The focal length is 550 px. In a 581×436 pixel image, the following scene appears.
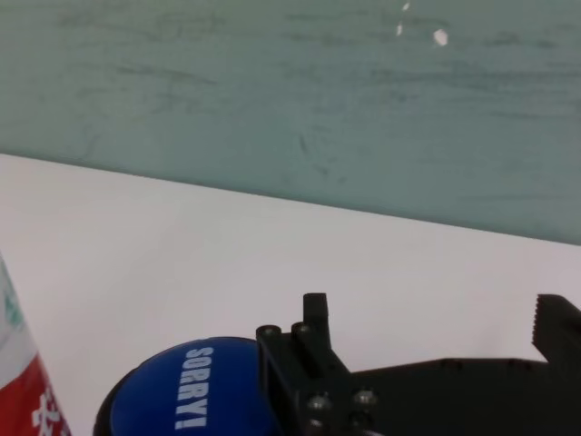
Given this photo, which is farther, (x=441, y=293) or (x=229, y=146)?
(x=229, y=146)

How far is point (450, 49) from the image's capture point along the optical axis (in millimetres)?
331

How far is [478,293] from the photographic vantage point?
30.4cm

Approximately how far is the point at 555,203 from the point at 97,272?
29.7 cm

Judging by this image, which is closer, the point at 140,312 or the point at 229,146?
the point at 140,312

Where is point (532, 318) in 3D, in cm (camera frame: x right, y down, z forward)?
(11.8, 4.7, 28.0)

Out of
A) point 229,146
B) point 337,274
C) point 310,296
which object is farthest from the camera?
point 229,146

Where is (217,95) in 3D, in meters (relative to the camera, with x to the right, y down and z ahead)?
(-0.065, -0.104, 0.441)

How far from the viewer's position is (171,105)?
1.556ft

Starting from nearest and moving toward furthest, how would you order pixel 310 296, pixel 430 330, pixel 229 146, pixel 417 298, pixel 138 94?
pixel 310 296, pixel 430 330, pixel 417 298, pixel 229 146, pixel 138 94

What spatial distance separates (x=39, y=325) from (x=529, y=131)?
30.8 cm

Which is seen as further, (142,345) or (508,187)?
(508,187)

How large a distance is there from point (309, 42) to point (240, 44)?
0.059m

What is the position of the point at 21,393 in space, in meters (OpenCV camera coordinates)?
(-0.069, 0.042, 0.138)

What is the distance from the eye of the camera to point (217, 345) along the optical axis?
22.3cm

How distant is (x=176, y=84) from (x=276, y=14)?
0.120m

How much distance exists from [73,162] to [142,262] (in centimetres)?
26.6

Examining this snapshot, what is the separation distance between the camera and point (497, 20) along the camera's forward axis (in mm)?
310

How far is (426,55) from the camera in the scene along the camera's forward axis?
0.340 meters

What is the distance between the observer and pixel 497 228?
0.366 meters

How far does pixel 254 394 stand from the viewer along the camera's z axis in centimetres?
19.9

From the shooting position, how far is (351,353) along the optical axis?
0.270 m

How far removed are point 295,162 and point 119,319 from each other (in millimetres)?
183
